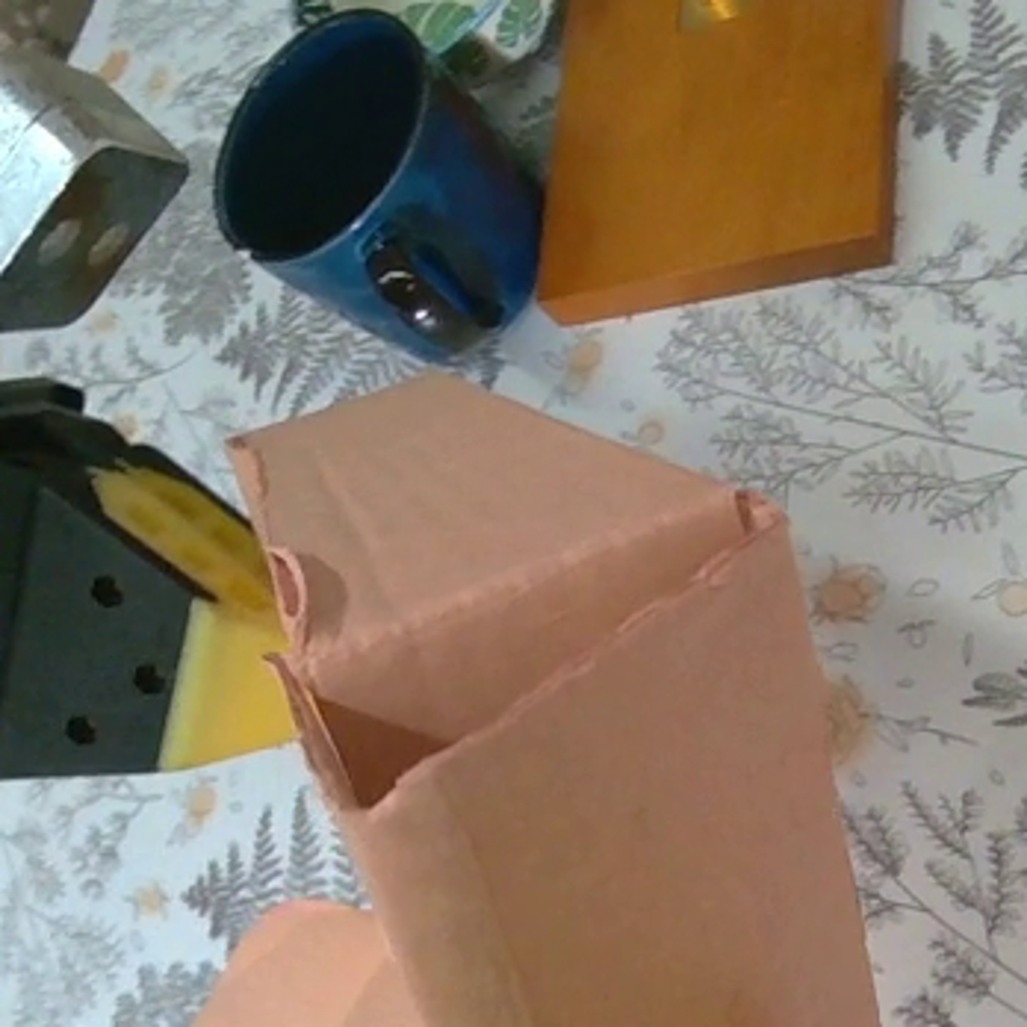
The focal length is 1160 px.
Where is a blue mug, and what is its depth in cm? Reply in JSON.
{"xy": [391, 225], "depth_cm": 34.9}
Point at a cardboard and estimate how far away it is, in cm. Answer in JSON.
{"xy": [547, 780], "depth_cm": 7.1}
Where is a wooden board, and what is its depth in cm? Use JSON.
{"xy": [724, 166], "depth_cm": 36.9}
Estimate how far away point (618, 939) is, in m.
0.077
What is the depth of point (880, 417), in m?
0.343
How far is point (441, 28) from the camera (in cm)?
45.7
